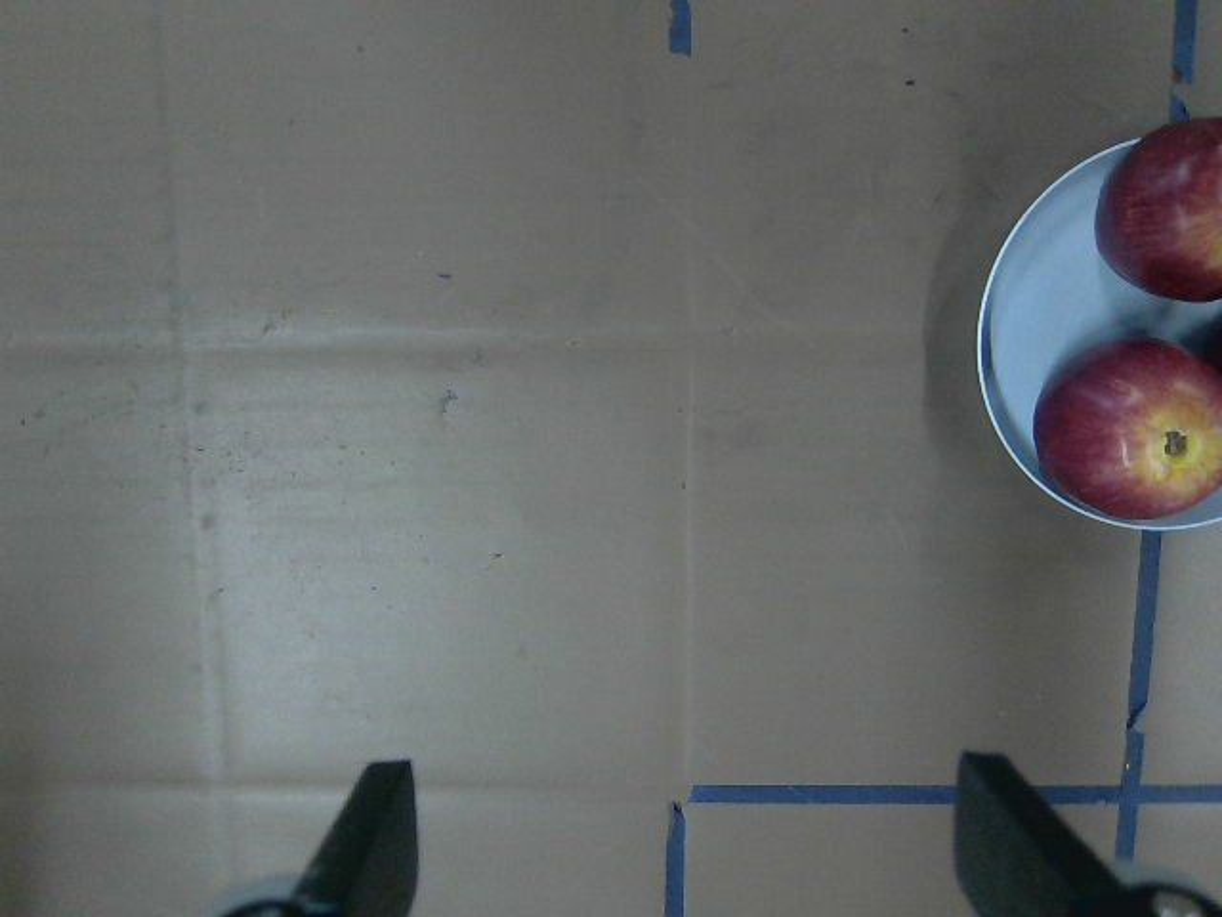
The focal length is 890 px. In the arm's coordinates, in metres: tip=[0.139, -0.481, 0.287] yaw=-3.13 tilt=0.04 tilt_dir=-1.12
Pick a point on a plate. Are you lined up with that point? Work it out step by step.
Plate: pixel (1054, 300)
Going straight down, the gripper lands at: (654, 537)
Offset right in the picture ~ 0.192 m
Offset up in the picture ~ 0.113 m
Picture right, in the arm's axes = (cos(yaw), sin(yaw)) = (cos(-3.13), sin(-3.13)) = (-1.000, -0.012)
Picture up, in the arm's axes = (-sin(yaw), cos(yaw)) = (0.012, -1.000)
Move = offset right * picture right + offset up * picture up = 0.192 * (-1.000, -0.012) + 0.113 * (0.012, -1.000) = (-0.191, -0.115) m
New position = tip + move = (0.139, -0.481) + (-0.191, -0.115) = (-0.052, -0.596) m
Length of the move = sqrt((-0.191)**2 + (-0.115)**2) = 0.223 m
Lined up (within 0.02 m)? 0.223 >= 0.02, so no
